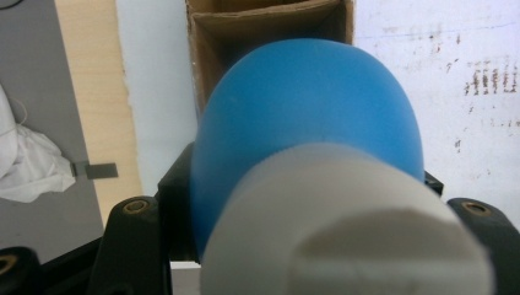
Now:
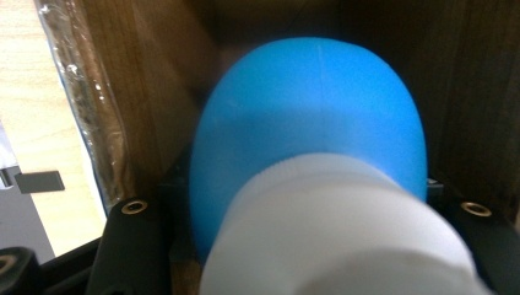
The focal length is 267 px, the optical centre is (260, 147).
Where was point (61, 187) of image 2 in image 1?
[116, 175]
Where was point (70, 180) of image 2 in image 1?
[123, 169]
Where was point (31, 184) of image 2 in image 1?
[95, 173]
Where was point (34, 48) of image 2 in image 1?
[112, 80]
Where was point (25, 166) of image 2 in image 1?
[92, 159]
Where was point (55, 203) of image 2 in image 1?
[110, 187]
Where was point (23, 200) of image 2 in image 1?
[87, 186]
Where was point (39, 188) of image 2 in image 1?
[100, 175]
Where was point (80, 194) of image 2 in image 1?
[128, 181]
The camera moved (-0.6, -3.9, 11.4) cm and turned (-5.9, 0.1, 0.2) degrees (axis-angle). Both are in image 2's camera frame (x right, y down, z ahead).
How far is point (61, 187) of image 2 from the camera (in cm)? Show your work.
Same point in image 1: (116, 175)
Lens distortion: small
With the camera's turn undone = (116, 175) rotated by (5.9, -0.1, -0.2) degrees = (116, 148)
Disparity in x = 116 - 61 = 55 px
Pixels from centre = 116 - 260 = -144 px
Depth = (focal length * move right - pixels from centre * move ahead) / disparity = (267 * (-0.6) - (-144) * 11.4) / 55 = (-160.2 - (-1641.6)) / 55 = 1481.4 / 55 = 26.9 cm
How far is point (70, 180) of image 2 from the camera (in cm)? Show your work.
Same point in image 1: (123, 169)
Lens distortion: small
With the camera's turn undone = (123, 169) rotated by (5.9, -0.1, -0.2) degrees = (123, 142)
Disparity in x = 123 - 70 = 53 px
Pixels from centre = 123 - 260 = -137 px
Depth = (focal length * move right - pixels from centre * move ahead) / disparity = (267 * (-0.6) - (-137) * 11.4) / 53 = (-160.2 - (-1561.8)) / 53 = 1401.6 / 53 = 26.4 cm
